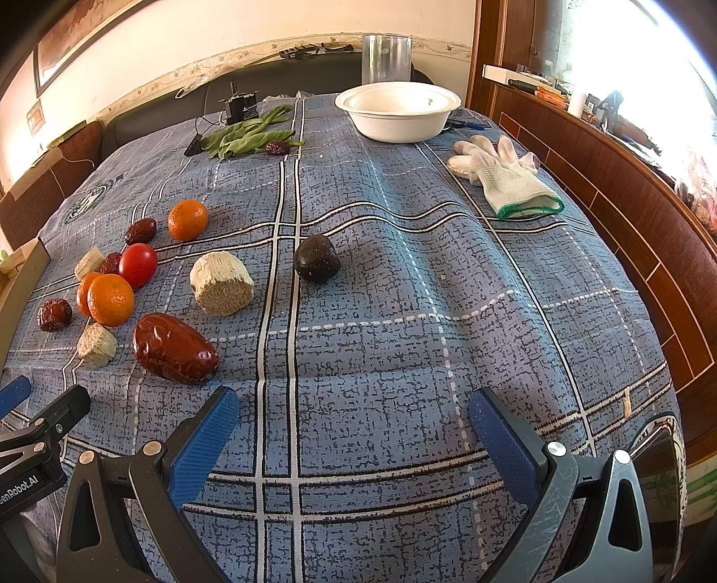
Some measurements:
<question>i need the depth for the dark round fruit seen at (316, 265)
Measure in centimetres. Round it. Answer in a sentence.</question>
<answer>The dark round fruit seen at (316, 265) lies at roughly 14 cm from the camera.</answer>
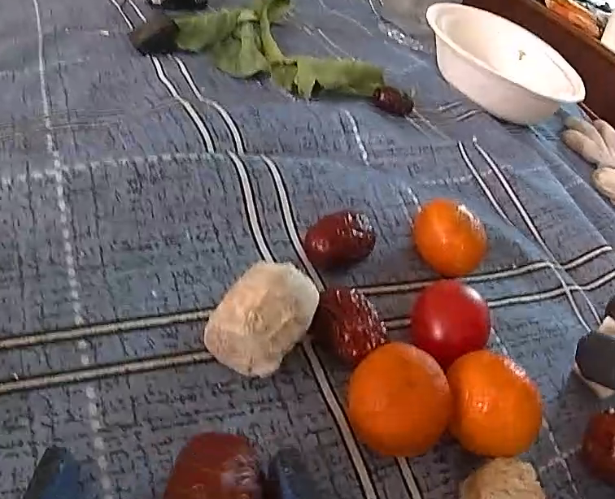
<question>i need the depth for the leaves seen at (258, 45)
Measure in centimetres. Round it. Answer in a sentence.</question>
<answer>The leaves seen at (258, 45) lies at roughly 34 cm from the camera.</answer>
